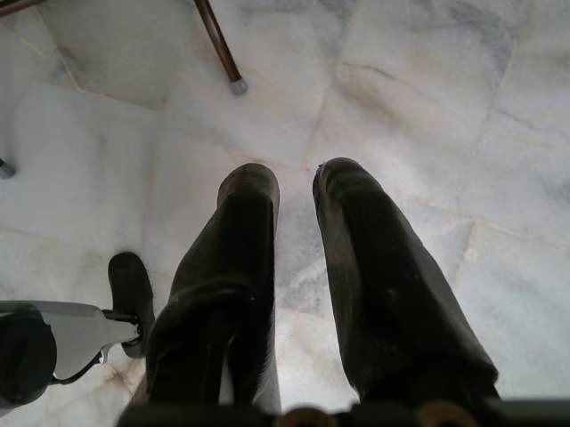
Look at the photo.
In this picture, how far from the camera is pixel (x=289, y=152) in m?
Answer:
The depth is 0.657 m.
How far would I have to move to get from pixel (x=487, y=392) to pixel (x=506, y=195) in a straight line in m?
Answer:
I get 0.675 m.
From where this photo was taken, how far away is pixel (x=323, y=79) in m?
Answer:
It's about 0.648 m away.
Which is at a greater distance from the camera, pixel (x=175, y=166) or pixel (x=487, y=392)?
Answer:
pixel (x=175, y=166)
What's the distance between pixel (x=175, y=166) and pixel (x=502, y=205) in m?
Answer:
0.604 m
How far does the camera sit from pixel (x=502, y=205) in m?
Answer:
It's roughly 0.646 m from the lens.
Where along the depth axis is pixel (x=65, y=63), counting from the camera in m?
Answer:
0.666 m from the camera.
